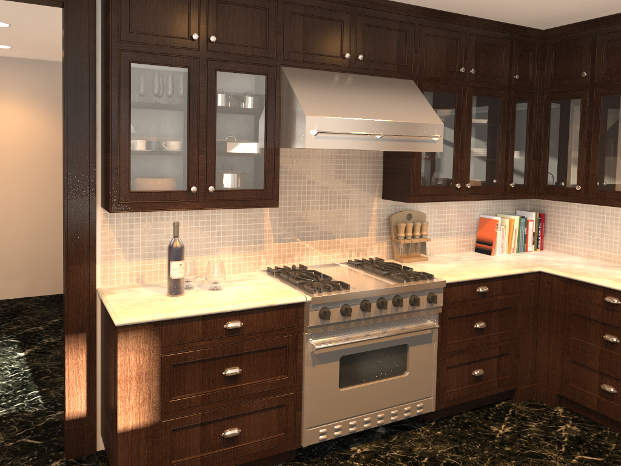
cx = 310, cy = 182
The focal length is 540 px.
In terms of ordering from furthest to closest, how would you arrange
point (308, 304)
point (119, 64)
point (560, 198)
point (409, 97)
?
point (560, 198) → point (409, 97) → point (308, 304) → point (119, 64)

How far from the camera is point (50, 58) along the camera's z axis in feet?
18.7

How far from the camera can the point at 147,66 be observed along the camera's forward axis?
8.67 ft

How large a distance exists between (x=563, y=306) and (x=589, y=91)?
1.46m

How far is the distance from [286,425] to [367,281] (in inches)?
35.0

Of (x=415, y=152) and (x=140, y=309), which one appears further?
(x=415, y=152)

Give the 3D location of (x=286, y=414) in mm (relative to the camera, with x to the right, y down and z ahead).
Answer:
(-124, 1201, 2776)

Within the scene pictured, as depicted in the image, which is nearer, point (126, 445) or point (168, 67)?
point (126, 445)

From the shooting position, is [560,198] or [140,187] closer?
[140,187]

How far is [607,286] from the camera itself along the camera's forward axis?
3211mm

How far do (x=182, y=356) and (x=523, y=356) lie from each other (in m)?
2.35

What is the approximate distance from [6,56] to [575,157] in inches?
218

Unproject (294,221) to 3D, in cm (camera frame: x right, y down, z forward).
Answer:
(-10, 25, 341)

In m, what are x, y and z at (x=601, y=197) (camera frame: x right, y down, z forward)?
(1.95, 0.10, 3.58)

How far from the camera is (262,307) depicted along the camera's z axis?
2656 millimetres

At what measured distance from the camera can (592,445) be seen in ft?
10.1

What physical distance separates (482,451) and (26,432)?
2607mm

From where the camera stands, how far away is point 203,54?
2765 mm

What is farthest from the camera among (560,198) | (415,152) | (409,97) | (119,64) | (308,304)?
(560,198)

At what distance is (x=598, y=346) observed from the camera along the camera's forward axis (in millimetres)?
3293

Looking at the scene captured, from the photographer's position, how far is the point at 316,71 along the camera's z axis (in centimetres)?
308

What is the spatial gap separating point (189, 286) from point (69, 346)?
2.24 ft

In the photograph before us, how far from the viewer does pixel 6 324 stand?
4951mm
